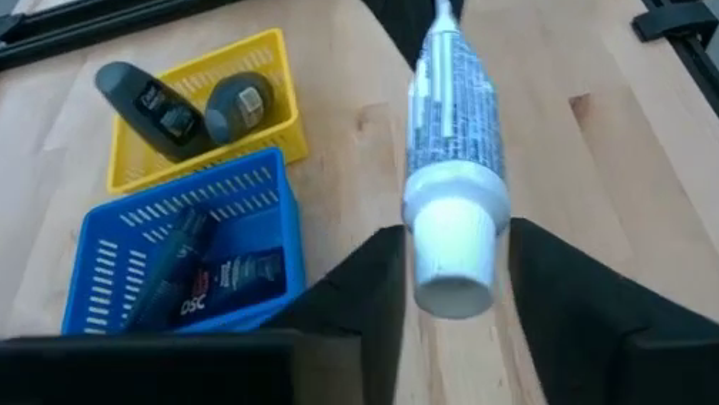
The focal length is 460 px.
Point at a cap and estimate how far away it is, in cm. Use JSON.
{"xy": [454, 230], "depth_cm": 9.0}
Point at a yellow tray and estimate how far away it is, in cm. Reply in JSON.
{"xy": [140, 170], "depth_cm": 36.5}
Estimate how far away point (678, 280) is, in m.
0.27
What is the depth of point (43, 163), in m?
0.45
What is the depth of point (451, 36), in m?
0.13
